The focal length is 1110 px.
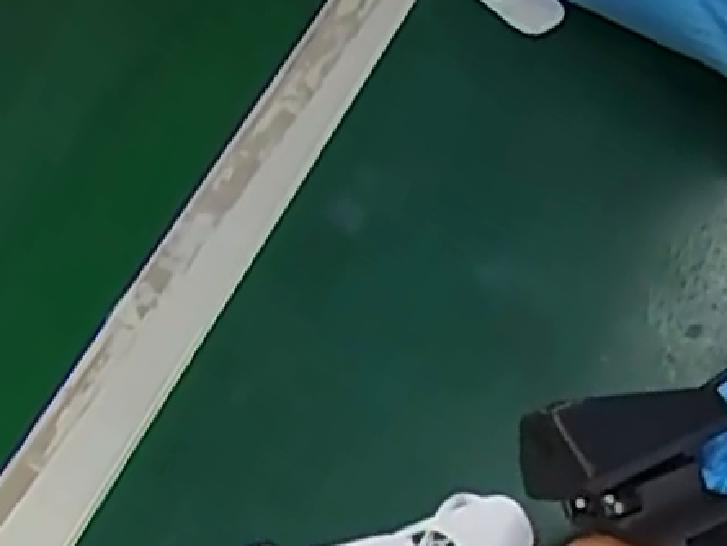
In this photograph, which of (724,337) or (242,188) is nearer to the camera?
(724,337)

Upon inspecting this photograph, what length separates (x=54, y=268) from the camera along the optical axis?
90.2 centimetres

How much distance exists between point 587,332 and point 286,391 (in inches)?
5.10

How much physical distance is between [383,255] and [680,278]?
0.130 metres

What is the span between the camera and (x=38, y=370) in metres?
0.921

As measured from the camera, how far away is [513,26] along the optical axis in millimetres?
561

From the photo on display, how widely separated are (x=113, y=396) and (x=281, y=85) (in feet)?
0.587

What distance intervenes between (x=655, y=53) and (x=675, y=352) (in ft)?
0.547

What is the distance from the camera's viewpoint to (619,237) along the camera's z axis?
47.8 centimetres

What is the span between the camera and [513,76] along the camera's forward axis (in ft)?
1.782

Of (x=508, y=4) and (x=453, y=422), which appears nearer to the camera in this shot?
(x=453, y=422)

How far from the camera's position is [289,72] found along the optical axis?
1.794ft

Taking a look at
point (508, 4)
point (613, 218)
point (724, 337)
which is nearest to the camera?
point (724, 337)

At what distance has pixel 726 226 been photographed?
47.0 centimetres

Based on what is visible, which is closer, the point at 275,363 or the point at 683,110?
the point at 275,363

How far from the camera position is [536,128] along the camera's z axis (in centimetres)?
52.2

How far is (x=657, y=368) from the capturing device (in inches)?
17.43

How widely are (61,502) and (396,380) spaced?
13.9 centimetres

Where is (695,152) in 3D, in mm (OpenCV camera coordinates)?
(159, -58, 522)

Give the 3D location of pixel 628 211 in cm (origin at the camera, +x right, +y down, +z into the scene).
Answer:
(12.0, -2.8, 49.2)

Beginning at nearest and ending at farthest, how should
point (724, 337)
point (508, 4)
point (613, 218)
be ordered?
point (724, 337), point (613, 218), point (508, 4)

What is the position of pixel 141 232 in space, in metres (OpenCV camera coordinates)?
(-0.168, -0.030, 0.875)

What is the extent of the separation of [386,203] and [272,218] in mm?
51
